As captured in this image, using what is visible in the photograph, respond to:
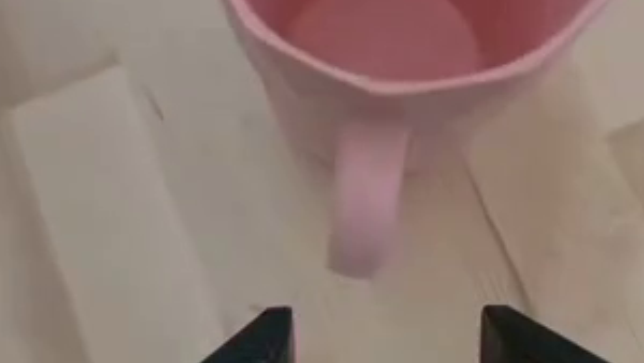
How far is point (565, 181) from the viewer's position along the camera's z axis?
0.227 metres

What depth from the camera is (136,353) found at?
0.214m

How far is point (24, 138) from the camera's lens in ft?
0.762

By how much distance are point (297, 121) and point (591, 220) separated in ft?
0.329

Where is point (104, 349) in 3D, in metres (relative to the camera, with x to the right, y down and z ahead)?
(-0.067, 0.052, 0.214)

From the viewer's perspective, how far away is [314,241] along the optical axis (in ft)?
0.730

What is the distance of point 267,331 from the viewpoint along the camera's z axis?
0.312ft

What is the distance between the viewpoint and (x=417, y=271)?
0.220 metres

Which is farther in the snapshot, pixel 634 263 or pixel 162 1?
pixel 162 1

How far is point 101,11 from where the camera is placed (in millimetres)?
244

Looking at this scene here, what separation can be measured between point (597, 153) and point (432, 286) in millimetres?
71

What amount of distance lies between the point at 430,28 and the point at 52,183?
13.4 centimetres

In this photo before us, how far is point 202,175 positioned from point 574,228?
0.397 feet

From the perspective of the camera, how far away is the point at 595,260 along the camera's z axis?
221 millimetres

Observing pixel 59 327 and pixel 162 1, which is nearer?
pixel 59 327

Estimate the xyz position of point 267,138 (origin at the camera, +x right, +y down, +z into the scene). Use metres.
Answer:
(-0.018, -0.014, 0.232)

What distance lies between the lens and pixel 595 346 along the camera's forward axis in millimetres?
213

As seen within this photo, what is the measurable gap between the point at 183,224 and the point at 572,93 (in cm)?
13.6

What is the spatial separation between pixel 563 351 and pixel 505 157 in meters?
0.148

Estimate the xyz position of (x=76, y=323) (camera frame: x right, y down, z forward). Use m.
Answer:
(-0.076, 0.044, 0.216)
